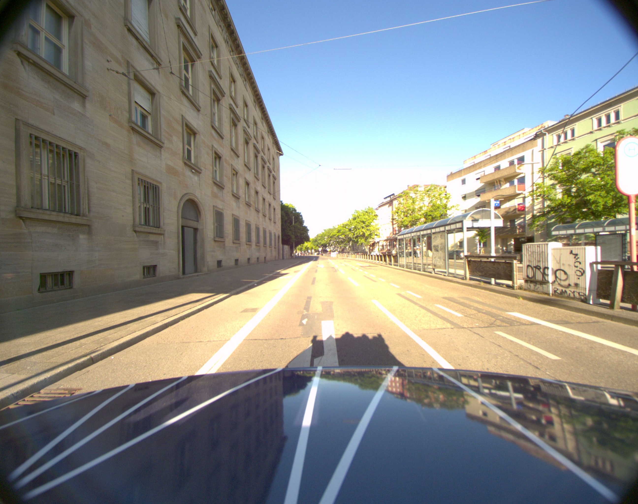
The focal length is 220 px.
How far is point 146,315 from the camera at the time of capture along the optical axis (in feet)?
19.3

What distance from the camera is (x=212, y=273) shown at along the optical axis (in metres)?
15.2

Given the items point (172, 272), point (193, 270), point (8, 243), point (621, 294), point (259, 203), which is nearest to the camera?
point (621, 294)

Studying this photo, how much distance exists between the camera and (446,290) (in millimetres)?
8827

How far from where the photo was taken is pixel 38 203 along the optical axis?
6.15 metres

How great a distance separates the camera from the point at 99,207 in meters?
7.53

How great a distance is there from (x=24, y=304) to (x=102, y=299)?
1870 mm

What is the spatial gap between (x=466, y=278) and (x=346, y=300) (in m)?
5.64

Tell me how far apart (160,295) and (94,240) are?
2.66 m

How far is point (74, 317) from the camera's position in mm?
5558

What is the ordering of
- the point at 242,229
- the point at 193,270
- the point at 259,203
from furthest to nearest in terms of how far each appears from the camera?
the point at 259,203, the point at 242,229, the point at 193,270

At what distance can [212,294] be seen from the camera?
869 centimetres

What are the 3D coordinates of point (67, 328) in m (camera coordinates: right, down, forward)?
(-5.45, 1.58, 4.83)

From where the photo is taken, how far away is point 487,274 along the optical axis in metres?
8.24

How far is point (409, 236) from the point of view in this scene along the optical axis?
15.3 metres

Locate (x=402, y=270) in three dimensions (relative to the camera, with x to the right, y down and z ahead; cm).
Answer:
(577, 110, 1582)

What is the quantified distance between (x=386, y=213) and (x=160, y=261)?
206 ft

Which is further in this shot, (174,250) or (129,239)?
(174,250)

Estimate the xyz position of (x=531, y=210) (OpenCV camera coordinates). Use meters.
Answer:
(27.82, -5.75, 29.50)

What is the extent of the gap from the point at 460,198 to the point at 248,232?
37759 millimetres

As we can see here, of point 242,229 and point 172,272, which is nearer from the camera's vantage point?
point 172,272

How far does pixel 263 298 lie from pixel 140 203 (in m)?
6.49

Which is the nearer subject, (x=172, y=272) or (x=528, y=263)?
(x=528, y=263)
